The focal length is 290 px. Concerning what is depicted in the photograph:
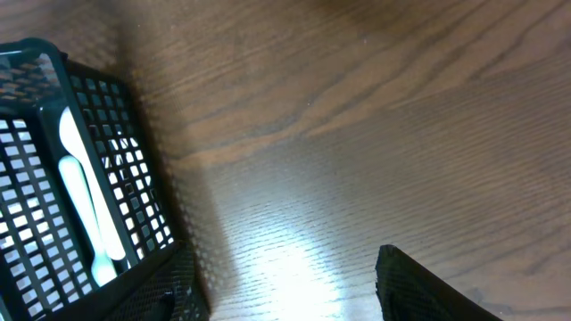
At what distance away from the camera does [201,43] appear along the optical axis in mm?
259

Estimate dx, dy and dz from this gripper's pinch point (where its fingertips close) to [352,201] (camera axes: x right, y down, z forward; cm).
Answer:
(6.4, 0.4, 16.9)

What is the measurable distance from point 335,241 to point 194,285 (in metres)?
0.15

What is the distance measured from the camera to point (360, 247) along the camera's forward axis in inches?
10.62

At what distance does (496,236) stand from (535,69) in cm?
14.3

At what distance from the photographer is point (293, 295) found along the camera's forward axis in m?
0.29

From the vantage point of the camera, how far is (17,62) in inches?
7.82

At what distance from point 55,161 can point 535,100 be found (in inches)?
17.28

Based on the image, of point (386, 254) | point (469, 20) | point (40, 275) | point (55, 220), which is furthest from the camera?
point (55, 220)

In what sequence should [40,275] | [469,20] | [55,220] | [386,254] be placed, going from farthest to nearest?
[55,220], [40,275], [469,20], [386,254]

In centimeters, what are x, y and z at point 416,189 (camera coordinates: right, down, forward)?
(11.8, 2.7, 25.5)

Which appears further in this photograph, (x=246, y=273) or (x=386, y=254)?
(x=246, y=273)

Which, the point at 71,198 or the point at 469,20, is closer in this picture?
the point at 469,20

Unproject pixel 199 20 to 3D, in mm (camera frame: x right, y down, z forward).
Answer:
(-74, -124, 256)

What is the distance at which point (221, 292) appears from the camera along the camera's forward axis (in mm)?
295

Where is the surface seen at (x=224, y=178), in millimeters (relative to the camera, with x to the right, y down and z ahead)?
(-56, 19, 276)

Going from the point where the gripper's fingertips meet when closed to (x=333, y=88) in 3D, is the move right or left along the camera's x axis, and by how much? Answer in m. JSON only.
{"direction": "right", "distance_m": 0.044}

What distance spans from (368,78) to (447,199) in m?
0.13

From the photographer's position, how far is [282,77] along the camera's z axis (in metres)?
0.25

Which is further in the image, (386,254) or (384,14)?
(384,14)

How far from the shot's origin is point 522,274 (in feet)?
0.84

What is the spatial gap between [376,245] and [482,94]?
15.8 cm

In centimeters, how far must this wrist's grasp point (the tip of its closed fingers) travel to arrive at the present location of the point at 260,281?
21.3

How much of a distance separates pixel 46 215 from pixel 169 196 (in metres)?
0.12

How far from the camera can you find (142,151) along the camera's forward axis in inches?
10.38

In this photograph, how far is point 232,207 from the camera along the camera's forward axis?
0.28 metres

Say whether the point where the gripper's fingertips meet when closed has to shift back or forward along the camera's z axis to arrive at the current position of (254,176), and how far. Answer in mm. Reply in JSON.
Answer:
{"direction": "forward", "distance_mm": 177}
